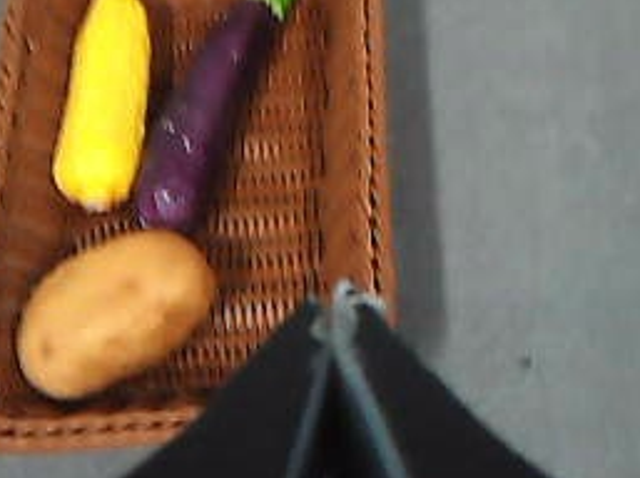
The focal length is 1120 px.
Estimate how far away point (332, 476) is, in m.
0.119
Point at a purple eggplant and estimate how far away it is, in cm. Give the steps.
Position in the image: (190, 140)
Edge pixels: (181, 84), (241, 109)
Apparent span = √((241 − 181)² + (109 − 84)²) = 65 px
Actual span ≈ 3.2 cm
Distance = focal length × actual span / apparent span = 1120 × 3.2 / 65 = 55.1 cm
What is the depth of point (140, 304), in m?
0.480
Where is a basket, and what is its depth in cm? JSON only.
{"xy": [302, 215], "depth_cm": 55.6}
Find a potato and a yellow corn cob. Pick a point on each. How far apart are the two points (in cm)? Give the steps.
Potato: at (123, 302), depth ≈ 47.9 cm
Yellow corn cob: at (108, 98), depth ≈ 55.2 cm
Offset across the image ≈ 9.0 cm
Depth offset = 55.2 − 47.9 = 7.3 cm
Distance = √(offset across the image² + depth offset²) = √(9.0² + 7.3²) = 11.6 cm
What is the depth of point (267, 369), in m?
0.107
